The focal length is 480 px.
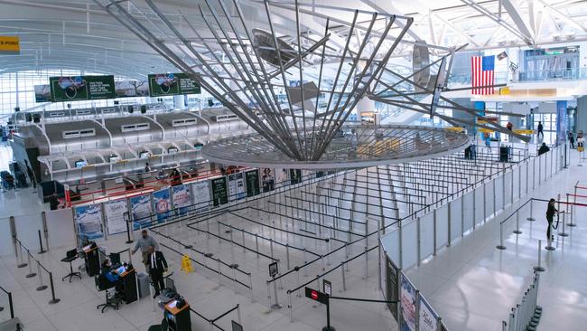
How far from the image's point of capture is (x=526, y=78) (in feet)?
116

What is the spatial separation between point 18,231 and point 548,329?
51.9 ft

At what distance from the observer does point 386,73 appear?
6838 cm

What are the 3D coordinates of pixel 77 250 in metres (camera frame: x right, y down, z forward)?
(-6.34, 2.50, 13.97)

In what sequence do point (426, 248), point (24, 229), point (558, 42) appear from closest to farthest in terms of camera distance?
point (426, 248) < point (24, 229) < point (558, 42)

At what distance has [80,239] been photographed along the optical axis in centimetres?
1659

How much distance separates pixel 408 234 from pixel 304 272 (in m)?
3.03

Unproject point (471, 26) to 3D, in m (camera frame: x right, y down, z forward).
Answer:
(13.52, -10.51, 36.09)

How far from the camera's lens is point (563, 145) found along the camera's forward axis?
26234 millimetres

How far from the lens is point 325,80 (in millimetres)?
59812

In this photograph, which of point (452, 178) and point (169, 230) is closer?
point (169, 230)

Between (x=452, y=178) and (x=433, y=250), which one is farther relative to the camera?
(x=452, y=178)

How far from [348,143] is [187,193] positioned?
6970 mm

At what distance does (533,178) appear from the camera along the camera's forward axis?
2120cm

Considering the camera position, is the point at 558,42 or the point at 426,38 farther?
the point at 426,38

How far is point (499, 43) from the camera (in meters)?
30.5

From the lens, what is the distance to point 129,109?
128 feet

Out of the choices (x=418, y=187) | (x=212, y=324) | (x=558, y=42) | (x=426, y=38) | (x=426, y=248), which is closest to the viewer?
(x=212, y=324)

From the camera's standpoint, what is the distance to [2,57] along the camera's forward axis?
50781 mm

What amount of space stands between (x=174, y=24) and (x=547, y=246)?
83.1ft

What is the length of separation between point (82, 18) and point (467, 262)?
22752mm

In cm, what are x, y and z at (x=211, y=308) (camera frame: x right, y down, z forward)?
(-193, 338, 1124)

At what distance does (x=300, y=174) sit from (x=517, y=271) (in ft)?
44.3
